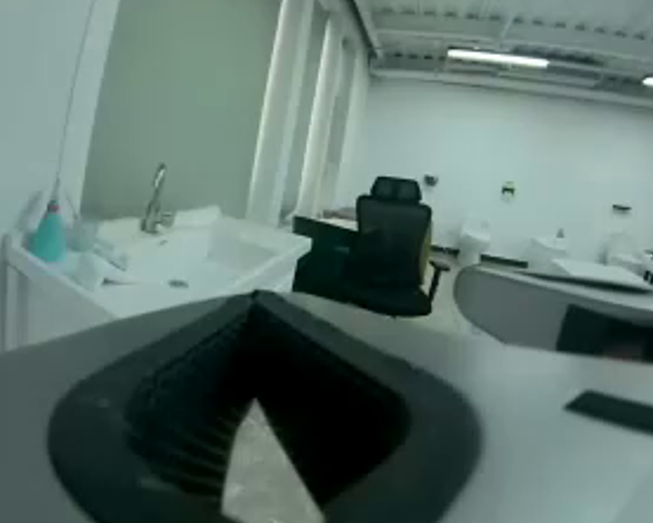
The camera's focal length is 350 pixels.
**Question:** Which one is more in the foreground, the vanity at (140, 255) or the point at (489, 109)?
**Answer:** vanity at (140, 255)

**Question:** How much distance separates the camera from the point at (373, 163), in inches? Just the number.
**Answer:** 189.9

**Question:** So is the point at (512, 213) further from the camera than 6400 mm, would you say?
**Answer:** no

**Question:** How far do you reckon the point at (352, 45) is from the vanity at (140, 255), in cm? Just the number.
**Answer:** 345.7

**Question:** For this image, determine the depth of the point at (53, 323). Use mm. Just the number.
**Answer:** 743

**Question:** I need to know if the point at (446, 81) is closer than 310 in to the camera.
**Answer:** yes

